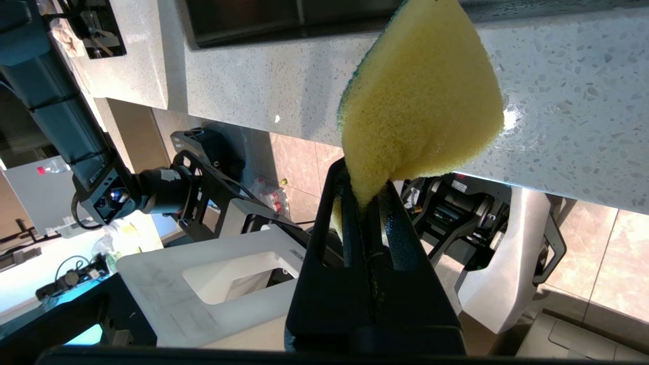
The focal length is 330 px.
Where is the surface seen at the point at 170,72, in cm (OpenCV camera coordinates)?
(-26.9, -19.5, 56.6)

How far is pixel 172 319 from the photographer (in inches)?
11.70

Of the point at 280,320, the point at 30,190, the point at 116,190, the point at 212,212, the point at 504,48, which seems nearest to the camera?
the point at 504,48

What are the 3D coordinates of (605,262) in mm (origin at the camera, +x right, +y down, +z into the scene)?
(842, 234, 976)

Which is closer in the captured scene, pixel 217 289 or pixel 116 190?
pixel 217 289

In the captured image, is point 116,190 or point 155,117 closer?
point 116,190

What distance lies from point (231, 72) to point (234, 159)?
81.55 inches

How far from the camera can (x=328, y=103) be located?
1.051 ft

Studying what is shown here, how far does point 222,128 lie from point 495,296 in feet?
6.71

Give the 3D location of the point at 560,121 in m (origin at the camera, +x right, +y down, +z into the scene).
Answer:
(0.137, -0.036, 0.189)

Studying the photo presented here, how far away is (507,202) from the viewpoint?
946 mm

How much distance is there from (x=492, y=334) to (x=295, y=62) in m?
1.14

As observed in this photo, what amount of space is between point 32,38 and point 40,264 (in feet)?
11.56

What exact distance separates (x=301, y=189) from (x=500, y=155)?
1.81 m

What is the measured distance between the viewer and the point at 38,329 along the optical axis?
283mm

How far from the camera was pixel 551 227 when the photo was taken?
82.7cm

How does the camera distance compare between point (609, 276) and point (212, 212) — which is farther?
point (609, 276)

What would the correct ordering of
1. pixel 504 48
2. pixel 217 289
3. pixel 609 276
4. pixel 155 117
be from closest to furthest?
pixel 504 48
pixel 217 289
pixel 609 276
pixel 155 117

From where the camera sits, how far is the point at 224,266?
41.9cm

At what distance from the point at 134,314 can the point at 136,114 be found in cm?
352.2

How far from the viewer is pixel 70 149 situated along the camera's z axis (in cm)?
48.0

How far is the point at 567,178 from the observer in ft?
0.65

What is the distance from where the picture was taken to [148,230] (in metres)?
1.42
